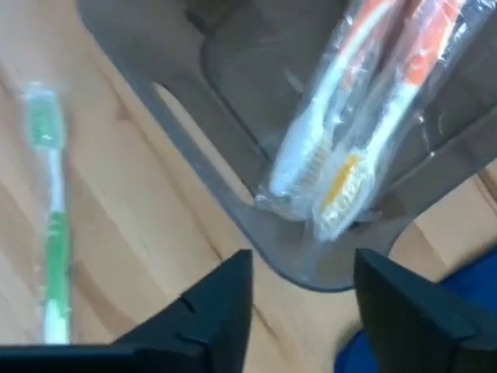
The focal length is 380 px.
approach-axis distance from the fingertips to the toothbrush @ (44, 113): 111 millimetres
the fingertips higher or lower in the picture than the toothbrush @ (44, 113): lower
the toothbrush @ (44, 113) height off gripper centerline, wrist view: 31 millimetres up
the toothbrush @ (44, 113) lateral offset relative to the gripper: 138 millimetres to the left
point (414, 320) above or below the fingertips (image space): below
